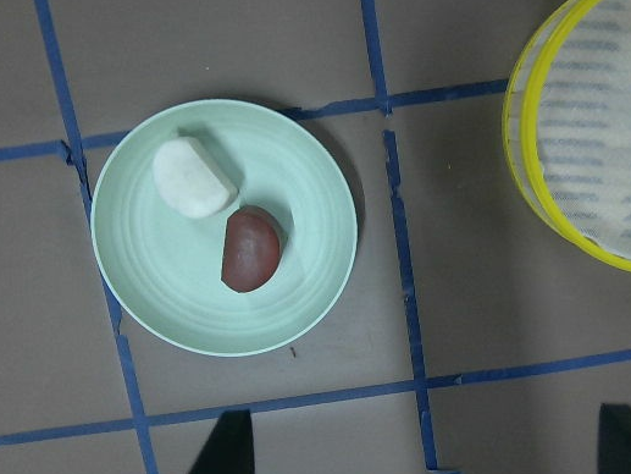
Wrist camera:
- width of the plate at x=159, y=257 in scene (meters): 0.199
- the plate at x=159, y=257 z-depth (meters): 0.452
